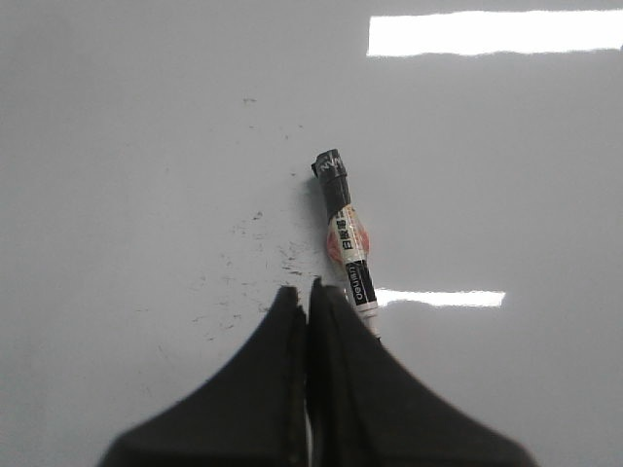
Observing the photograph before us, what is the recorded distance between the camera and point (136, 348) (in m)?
0.328

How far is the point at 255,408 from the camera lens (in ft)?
0.214

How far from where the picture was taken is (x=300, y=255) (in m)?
0.343

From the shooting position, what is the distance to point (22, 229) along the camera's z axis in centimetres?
34.6

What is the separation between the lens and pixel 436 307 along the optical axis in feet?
1.096

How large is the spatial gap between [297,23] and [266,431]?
369 millimetres

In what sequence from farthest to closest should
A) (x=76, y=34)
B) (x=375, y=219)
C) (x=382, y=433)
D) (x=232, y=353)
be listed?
(x=76, y=34) > (x=375, y=219) > (x=232, y=353) > (x=382, y=433)

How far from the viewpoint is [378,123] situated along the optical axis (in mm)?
365

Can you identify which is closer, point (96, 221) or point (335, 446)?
point (335, 446)

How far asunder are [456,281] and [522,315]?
1.95 inches

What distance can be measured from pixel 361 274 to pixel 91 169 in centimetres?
21.4

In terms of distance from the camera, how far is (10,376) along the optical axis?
0.324 m

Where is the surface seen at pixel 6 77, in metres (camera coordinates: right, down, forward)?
(-0.237, -0.104, 0.372)

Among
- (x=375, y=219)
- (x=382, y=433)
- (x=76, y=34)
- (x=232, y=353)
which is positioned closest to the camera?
(x=382, y=433)

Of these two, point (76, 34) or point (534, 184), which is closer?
point (534, 184)

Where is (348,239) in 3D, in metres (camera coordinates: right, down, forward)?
(0.024, 0.019, 0.319)

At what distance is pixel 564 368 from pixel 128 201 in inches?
12.80

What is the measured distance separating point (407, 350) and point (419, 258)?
0.211ft

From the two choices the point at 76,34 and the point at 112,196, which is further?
the point at 76,34

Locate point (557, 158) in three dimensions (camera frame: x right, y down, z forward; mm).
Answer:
(182, -40, 358)

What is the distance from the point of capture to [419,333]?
0.330 meters

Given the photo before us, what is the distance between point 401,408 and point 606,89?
39.0cm

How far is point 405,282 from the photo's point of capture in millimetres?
338
